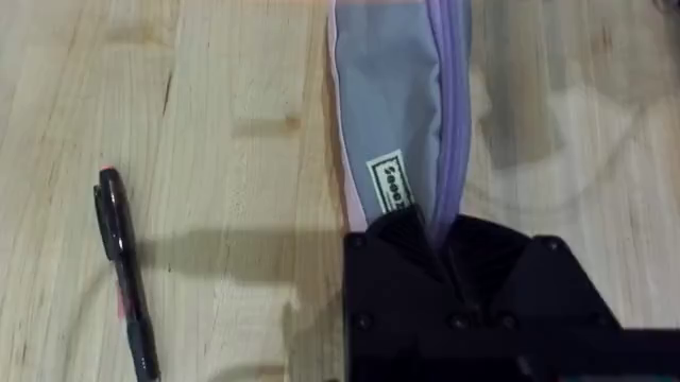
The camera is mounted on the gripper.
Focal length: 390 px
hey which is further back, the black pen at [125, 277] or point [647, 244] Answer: Point [647, 244] lies farther out.
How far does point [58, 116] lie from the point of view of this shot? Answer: That's 0.250 meters.
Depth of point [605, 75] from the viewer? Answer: 0.316 meters or so.
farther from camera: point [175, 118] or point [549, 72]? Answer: Point [549, 72] is further.
